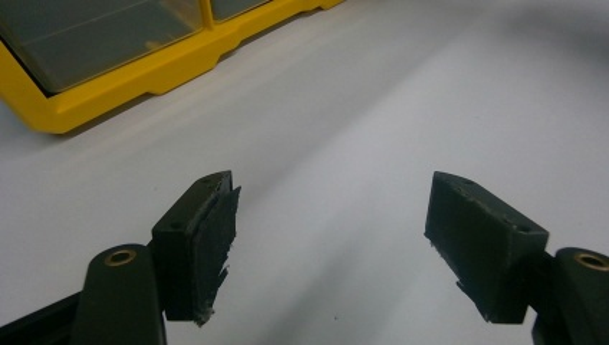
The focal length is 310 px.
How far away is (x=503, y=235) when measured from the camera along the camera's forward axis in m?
0.070

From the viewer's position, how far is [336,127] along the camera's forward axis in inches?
8.98

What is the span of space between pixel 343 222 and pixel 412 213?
0.043 metres

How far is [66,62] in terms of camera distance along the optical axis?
0.188 m

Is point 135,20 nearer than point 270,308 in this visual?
No

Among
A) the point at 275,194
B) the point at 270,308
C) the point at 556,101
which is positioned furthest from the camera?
the point at 556,101

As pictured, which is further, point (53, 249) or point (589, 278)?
point (53, 249)

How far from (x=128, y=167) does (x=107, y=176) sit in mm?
13

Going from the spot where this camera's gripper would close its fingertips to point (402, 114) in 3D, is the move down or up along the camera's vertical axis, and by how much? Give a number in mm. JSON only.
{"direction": "up", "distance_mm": 51}

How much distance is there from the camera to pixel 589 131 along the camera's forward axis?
0.795ft

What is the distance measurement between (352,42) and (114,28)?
19.7 cm

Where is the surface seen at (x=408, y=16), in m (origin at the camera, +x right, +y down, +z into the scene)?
(0.113, -0.166, 0.331)

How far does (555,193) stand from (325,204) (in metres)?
0.155

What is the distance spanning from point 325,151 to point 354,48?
5.10 inches

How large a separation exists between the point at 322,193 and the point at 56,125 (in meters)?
0.169

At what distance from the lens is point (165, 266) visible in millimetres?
68

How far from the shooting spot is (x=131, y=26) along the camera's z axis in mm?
207

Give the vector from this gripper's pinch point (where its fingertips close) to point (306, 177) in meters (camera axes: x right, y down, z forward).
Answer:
(-0.008, -0.003, 0.088)

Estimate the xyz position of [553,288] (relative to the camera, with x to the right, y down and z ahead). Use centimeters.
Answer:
(5.2, 2.4, 6.3)

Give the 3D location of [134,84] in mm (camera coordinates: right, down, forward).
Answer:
(-117, -61, 213)

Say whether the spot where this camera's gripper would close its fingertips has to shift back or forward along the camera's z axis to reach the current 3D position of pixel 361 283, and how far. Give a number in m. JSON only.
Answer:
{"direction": "forward", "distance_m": 0.050}

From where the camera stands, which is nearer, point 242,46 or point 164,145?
point 164,145

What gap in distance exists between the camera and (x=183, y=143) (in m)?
0.211

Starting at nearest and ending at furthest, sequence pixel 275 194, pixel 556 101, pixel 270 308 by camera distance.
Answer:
pixel 270 308 → pixel 275 194 → pixel 556 101

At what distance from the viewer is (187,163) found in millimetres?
201

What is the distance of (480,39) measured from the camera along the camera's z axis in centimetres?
31.2

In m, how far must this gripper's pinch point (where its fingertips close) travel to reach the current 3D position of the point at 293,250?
0.071
